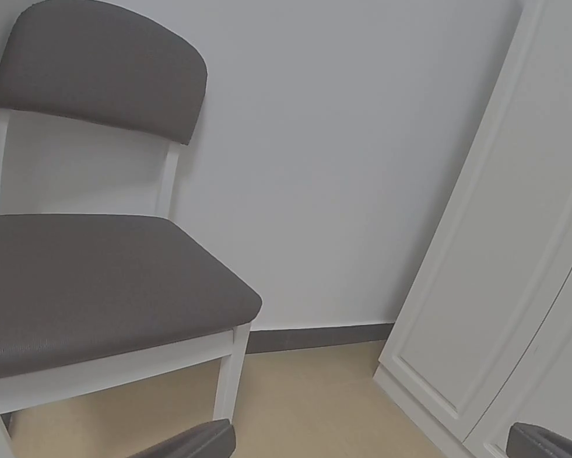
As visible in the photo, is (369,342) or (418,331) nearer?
(418,331)

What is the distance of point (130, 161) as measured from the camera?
2.091ft

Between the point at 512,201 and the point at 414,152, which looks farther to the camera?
the point at 414,152

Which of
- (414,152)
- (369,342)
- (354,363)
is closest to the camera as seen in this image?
(414,152)

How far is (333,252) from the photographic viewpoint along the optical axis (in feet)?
3.146

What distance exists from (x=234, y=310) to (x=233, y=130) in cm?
47.2

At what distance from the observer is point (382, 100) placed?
0.826 m

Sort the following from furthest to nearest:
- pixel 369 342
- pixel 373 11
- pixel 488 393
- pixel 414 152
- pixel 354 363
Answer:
pixel 369 342, pixel 354 363, pixel 414 152, pixel 373 11, pixel 488 393

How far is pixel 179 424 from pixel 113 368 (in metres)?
0.446

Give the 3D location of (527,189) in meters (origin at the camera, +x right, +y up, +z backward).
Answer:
(0.570, 0.120, -0.580)

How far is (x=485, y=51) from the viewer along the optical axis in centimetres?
88.0

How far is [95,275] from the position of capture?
0.360 m

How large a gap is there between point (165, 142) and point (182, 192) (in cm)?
12.4

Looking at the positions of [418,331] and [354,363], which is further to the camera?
[354,363]

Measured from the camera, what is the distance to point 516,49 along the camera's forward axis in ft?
2.122

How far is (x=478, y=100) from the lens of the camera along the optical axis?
3.129 ft

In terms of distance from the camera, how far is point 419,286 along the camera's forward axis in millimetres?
831

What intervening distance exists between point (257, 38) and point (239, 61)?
65 mm

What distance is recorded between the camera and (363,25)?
2.361 feet

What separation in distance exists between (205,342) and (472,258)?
674 millimetres

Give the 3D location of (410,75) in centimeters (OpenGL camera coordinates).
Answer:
(34.8, 47.7, -82.3)

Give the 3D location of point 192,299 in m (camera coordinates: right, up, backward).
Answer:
(-0.117, -0.083, -0.371)

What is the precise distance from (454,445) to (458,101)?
3.709ft
